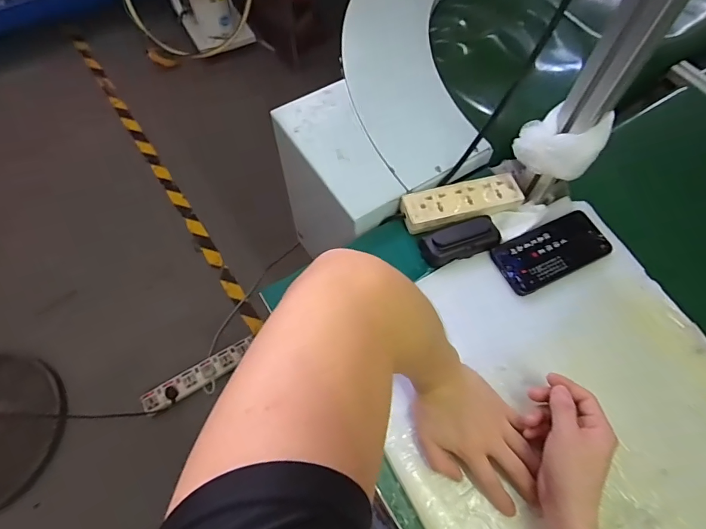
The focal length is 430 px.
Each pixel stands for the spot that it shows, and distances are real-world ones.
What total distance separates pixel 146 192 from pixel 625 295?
5.108 feet

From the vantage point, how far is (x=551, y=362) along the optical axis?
54.1cm

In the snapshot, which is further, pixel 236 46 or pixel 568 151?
pixel 236 46

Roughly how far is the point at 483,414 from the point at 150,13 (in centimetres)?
237.2

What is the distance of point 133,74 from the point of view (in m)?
2.21

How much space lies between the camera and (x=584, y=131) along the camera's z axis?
502 millimetres

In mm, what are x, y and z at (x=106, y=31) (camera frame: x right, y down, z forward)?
(-1194, -1128, 2063)

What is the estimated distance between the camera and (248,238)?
1.68 m

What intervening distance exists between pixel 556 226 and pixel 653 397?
0.779 ft

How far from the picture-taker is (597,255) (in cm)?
58.0

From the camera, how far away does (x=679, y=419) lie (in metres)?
0.49

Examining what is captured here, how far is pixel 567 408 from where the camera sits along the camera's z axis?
42.4 centimetres

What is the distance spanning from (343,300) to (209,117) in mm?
2399

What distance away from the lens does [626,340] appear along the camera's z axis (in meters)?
0.52

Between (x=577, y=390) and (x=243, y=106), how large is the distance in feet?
7.09

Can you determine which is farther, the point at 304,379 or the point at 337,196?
the point at 337,196

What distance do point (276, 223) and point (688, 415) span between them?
54.91 inches

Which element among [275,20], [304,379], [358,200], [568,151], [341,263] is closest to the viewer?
[304,379]

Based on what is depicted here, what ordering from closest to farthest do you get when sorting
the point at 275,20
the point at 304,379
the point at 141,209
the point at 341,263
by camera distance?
the point at 304,379
the point at 341,263
the point at 141,209
the point at 275,20

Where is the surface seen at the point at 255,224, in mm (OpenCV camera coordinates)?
(-381, -158, 1673)

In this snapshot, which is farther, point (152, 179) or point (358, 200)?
point (152, 179)

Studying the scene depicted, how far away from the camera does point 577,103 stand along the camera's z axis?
19.33 inches

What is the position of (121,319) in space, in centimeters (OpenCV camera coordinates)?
(-80.0, 19.1, 147.3)
